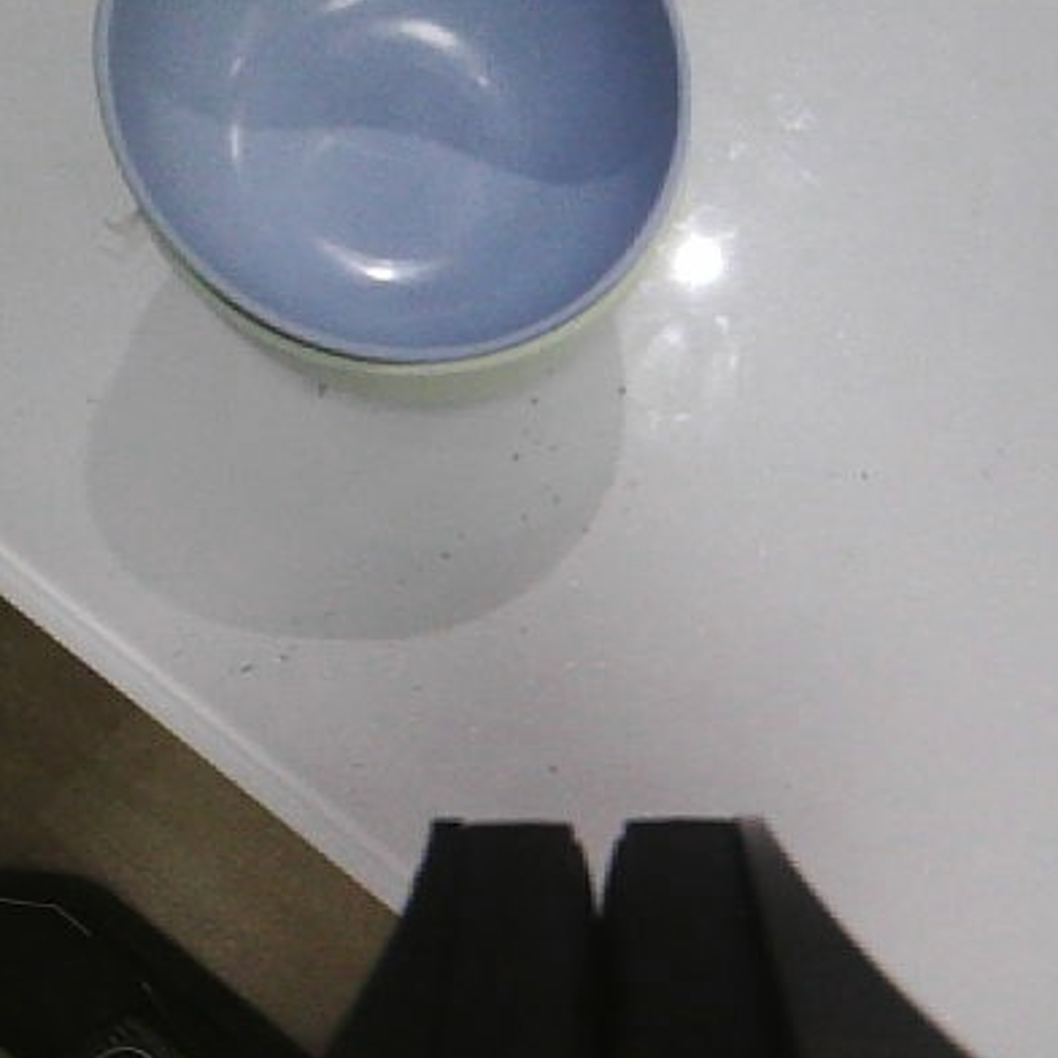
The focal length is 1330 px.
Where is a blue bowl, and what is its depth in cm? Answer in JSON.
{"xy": [406, 149], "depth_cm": 36.6}
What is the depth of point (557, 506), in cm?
35.5
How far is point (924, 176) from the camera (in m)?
0.398
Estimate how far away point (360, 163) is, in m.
0.364
